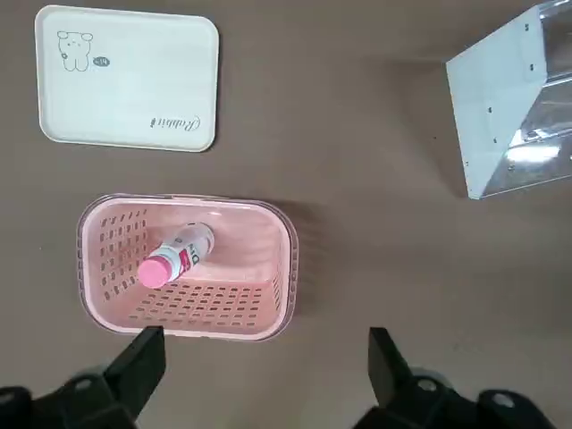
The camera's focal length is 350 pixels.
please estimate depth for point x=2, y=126 61.2 cm.
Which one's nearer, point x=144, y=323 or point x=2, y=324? Point x=144, y=323.
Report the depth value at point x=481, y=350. 66.7 cm.
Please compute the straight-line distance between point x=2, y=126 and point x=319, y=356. 71.7 cm.
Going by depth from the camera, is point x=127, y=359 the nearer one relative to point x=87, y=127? Yes.
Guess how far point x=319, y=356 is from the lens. 67.3 cm.
